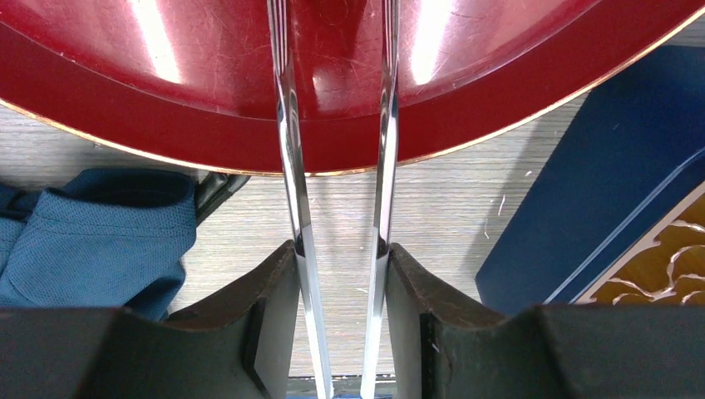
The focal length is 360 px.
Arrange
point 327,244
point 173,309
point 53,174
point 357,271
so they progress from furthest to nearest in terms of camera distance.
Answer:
1. point 173,309
2. point 357,271
3. point 327,244
4. point 53,174

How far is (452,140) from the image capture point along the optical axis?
0.137 meters

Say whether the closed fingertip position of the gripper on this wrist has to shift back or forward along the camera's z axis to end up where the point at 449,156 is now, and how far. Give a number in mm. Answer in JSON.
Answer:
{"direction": "forward", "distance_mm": 27}

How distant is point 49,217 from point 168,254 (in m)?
0.050

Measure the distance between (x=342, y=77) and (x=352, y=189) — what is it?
64 mm

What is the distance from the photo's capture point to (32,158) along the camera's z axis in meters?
0.164

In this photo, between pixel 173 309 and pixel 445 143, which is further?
pixel 173 309

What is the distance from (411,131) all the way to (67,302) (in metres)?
0.205

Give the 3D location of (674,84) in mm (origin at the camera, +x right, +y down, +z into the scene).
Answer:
(117, -43, 127)

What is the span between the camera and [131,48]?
0.129 metres

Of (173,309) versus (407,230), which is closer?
(407,230)

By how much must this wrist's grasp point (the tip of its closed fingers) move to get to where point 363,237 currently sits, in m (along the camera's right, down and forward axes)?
(0.012, 0.002, 0.068)

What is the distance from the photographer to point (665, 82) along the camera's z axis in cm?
13.0

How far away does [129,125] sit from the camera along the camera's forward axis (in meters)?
0.132

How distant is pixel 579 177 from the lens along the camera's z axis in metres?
0.159

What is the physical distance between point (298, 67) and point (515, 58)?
0.083m

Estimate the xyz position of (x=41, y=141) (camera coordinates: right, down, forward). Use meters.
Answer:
(-0.136, -0.028, 0.158)

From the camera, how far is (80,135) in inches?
4.89

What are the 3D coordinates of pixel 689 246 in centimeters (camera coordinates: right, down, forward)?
(15.0, 1.9, 15.7)

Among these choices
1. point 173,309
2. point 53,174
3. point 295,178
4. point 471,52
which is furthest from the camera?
point 173,309

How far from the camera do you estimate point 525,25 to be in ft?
0.424

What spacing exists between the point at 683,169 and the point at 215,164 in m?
0.161

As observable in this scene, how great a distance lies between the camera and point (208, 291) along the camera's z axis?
0.253m

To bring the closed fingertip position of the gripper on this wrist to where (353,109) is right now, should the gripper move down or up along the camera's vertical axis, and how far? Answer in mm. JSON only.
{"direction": "up", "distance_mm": 57}

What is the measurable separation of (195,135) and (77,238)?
0.078 m

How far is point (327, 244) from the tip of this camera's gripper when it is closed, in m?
0.073
